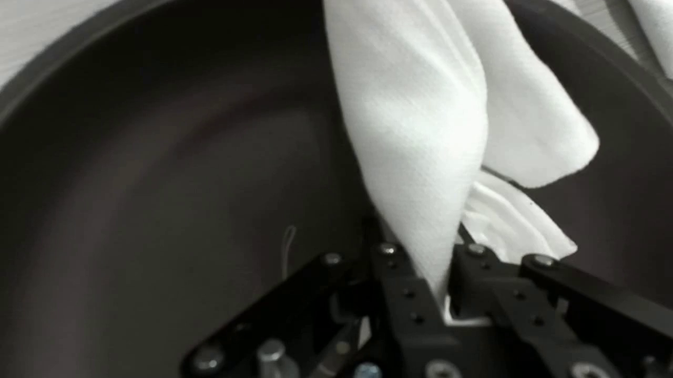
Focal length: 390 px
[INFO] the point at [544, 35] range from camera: 14 centimeters.
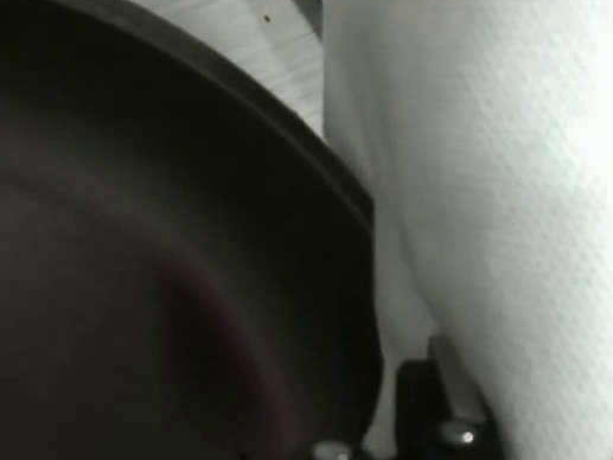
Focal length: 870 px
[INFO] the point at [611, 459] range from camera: 12 centimeters.
